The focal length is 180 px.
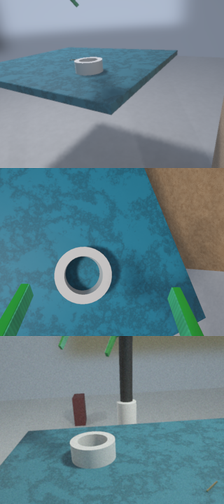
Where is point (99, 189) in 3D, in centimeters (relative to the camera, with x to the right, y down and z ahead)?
(-3.0, -14.4, 40.5)

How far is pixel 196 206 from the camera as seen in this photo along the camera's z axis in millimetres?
709

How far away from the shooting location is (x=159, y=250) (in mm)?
429

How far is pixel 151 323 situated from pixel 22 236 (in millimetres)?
352

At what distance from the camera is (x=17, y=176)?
37.0cm

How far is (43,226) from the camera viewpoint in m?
0.376

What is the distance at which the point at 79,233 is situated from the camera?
39.1 centimetres

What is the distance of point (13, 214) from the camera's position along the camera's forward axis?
1.196ft

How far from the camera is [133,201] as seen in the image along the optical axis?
0.421 meters

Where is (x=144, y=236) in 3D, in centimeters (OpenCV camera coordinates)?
(7.7, -3.6, 42.3)

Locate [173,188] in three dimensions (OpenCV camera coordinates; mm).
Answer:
(268, -279, 788)

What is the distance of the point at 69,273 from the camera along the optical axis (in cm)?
38.3

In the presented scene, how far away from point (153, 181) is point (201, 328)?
44.97 inches

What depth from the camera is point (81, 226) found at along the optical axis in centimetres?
39.3
